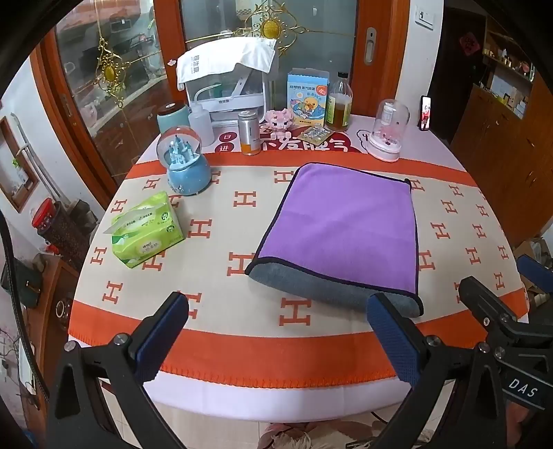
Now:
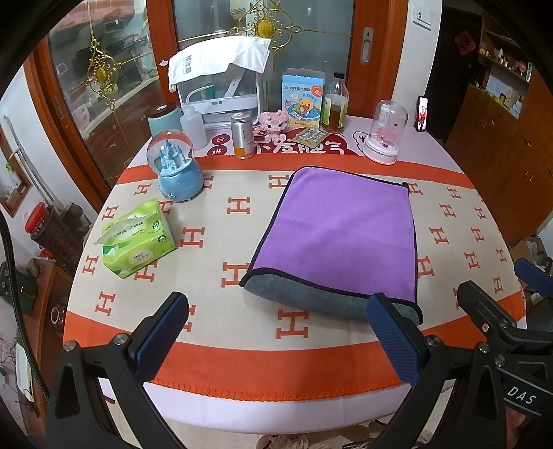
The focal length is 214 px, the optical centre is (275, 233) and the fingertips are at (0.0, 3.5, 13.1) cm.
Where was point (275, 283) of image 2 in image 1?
[278, 272]
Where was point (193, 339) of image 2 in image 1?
[198, 326]
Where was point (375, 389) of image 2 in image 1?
[375, 378]
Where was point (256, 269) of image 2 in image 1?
[261, 258]
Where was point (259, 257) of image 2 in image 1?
[264, 248]
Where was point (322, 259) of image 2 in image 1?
[325, 250]
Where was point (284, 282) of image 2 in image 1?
[288, 270]
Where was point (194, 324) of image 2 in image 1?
[199, 312]
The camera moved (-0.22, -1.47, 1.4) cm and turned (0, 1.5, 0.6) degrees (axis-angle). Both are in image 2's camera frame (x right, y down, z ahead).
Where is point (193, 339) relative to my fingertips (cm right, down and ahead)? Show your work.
Same point in image 1: (198, 326)
Lens distortion: too large to triangulate
Estimated depth ≈ 27.5 cm
Right of the camera ≈ -12.2 cm
Down from the camera ≈ 15.9 cm
From the fingertips = (right, down, depth) − fingertips = (-12.2, 15.9, 27.5) − (0.0, 3.5, 13.1) = (-12.2, 12.4, 14.4) cm
Between the fingers? no
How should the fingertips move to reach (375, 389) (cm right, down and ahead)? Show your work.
Same point in image 1: (375, 378)
Lens distortion: too large to triangulate
Estimated depth ≈ 22.5 cm
Right of the camera ≈ 14.8 cm
Down from the camera ≈ 22.8 cm
From the fingertips = (right, down, depth) − fingertips = (14.8, 22.8, 22.5) − (0.0, 3.5, 13.1) = (14.8, 19.3, 9.4) cm
Between the fingers? no
